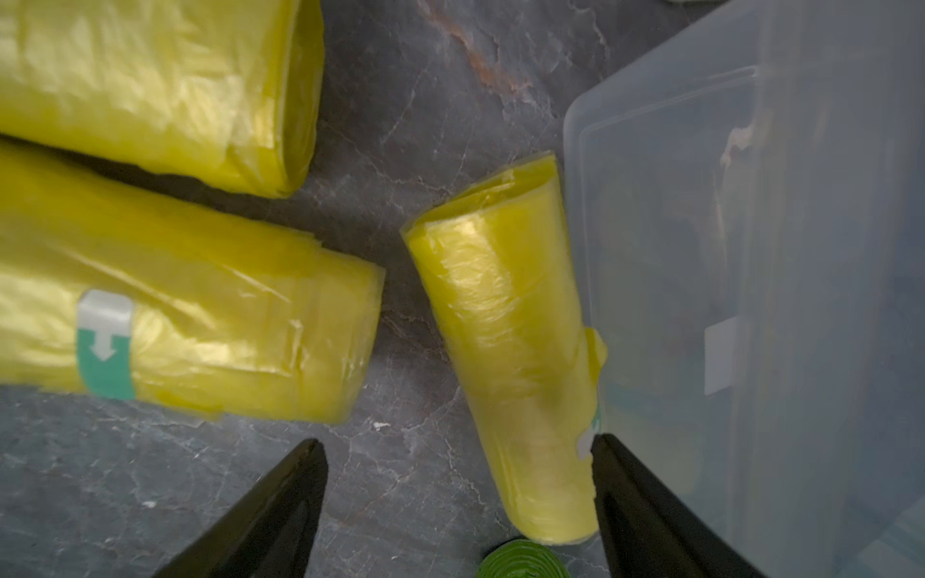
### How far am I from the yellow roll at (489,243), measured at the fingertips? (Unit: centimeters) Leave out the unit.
6.1

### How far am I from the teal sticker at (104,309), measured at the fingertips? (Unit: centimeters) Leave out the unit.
9.5

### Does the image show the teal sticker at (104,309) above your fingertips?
yes

